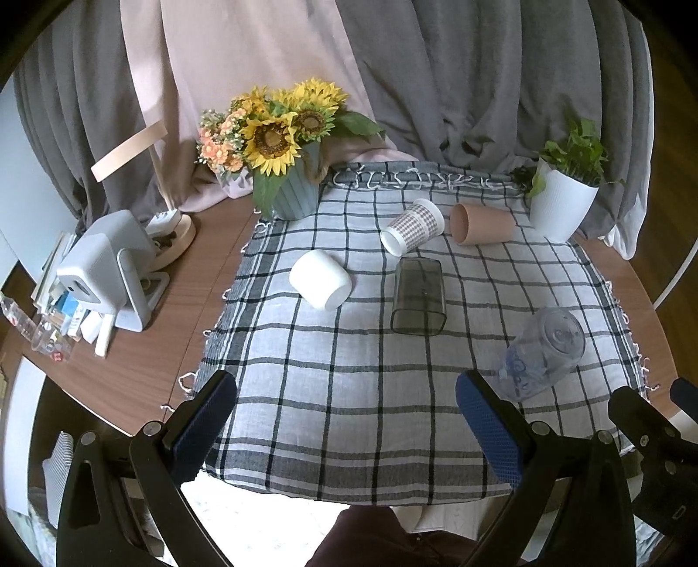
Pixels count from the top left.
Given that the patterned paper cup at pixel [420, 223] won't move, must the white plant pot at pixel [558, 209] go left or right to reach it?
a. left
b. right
a
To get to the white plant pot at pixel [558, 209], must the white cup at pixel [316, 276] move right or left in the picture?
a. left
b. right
b
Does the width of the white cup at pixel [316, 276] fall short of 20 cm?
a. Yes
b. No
a
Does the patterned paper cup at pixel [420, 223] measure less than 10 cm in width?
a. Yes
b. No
a
